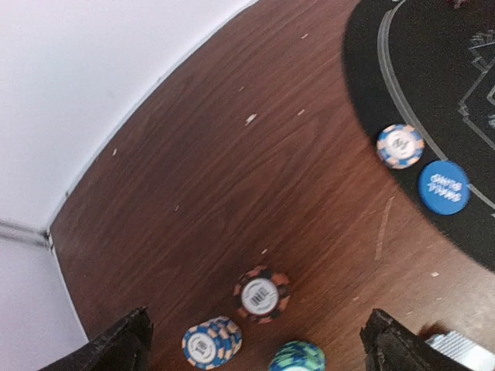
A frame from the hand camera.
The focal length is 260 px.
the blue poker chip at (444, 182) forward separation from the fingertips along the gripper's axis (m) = 0.112
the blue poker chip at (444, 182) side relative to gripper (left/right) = right
